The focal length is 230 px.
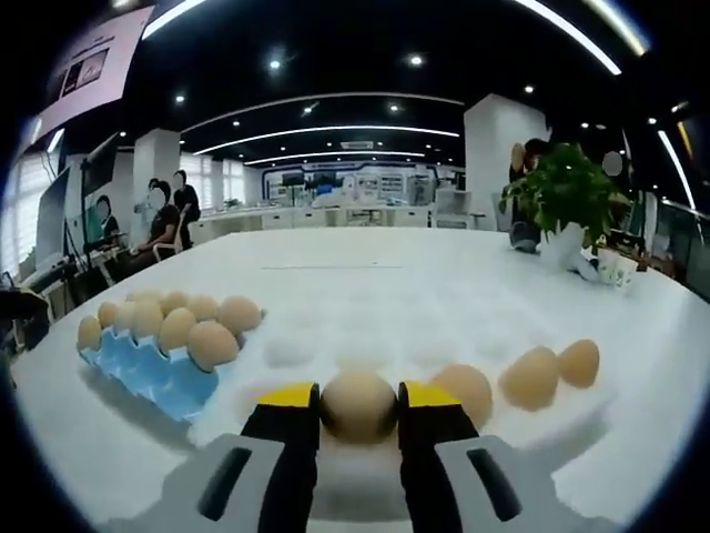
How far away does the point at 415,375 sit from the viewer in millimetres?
141

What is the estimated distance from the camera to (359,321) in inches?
8.26

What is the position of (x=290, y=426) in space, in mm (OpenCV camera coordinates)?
(-23, 51, 65)

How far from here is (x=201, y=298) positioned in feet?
0.64

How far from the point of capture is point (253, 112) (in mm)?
3355

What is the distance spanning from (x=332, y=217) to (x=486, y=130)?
104.53 inches

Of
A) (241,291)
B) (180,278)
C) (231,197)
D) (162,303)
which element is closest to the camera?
(162,303)

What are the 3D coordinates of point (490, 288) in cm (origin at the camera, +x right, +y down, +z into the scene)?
(22.1, 2.2, 34.9)

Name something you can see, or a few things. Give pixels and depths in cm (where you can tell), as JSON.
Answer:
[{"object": "white tray", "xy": [510, 424], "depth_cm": 8.6}, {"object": "blue egg tray", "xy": [150, 375]}]

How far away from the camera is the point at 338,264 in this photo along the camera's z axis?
481 millimetres

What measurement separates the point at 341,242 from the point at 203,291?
42.6cm

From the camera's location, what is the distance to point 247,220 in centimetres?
306.1

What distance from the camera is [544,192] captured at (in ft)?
1.35

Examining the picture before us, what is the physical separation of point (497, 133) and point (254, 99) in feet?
12.72

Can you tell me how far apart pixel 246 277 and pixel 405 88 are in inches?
158.03

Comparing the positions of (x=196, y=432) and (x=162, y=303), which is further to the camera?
(x=162, y=303)

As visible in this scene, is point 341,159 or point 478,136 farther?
point 341,159

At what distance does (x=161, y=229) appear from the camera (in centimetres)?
154.9
